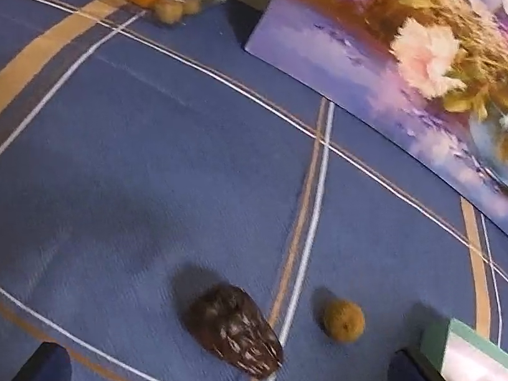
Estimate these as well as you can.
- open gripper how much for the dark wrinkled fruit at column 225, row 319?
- 1.3 inches
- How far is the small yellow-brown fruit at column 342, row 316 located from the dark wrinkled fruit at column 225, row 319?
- 3.2 inches
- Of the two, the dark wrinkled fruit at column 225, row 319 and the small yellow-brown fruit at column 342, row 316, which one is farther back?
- The small yellow-brown fruit
